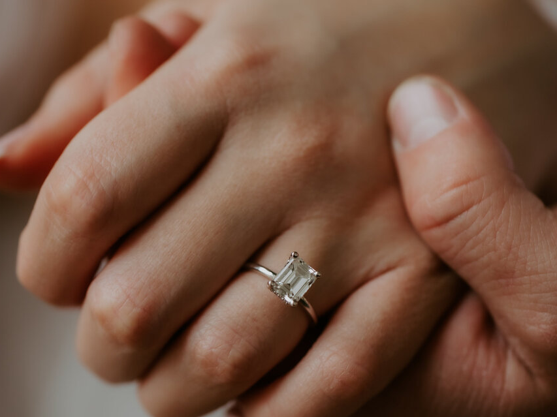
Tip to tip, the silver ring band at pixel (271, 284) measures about 1.8 cm.
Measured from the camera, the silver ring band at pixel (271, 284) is 15.3 cm away.
